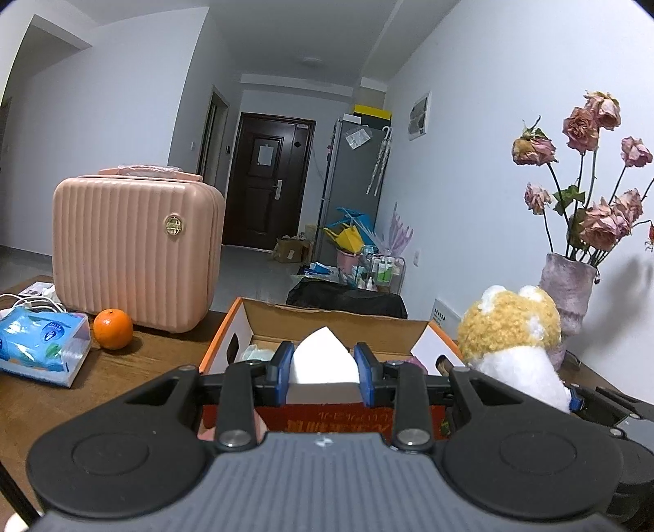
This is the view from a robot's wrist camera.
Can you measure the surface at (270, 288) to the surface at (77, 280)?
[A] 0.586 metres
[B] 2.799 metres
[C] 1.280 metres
[B] 2.799 metres
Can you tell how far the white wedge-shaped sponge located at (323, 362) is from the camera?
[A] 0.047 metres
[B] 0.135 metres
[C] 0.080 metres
[B] 0.135 metres
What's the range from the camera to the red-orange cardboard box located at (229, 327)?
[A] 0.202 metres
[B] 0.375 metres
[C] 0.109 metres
[B] 0.375 metres
